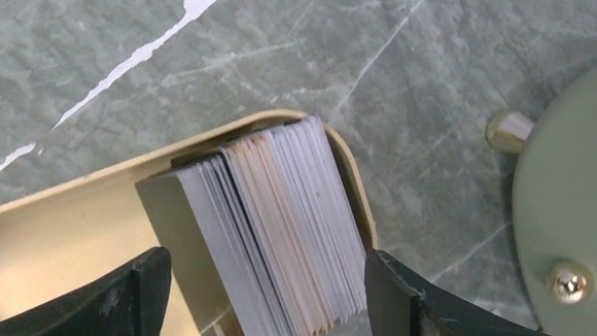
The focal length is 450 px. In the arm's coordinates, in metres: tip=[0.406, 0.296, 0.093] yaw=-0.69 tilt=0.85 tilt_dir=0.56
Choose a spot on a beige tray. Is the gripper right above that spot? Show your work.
Beige tray: pixel (7, 258)
Where the gripper would land: (246, 245)
Error right in the picture ≈ -0.094 m
Error up in the picture ≈ -0.010 m
Picture right, in the arm's axes = (cos(yaw), sin(yaw)) = (cos(-0.69), sin(-0.69)) = (0.771, -0.637)
Picture up, in the arm's axes = (-sin(yaw), cos(yaw)) = (0.637, 0.771)
Move = error right × picture right + error up × picture up = -0.094 × (0.771, -0.637) + (-0.010) × (0.637, 0.771) = (-0.079, 0.052) m
Goal = tip + move = (0.406, 0.296) + (-0.079, 0.052) = (0.327, 0.348) m
Distance to move = √((-0.079)² + 0.052²) = 0.095 m
Lined up (within 0.02 m)? 0.095 ≥ 0.02, so no
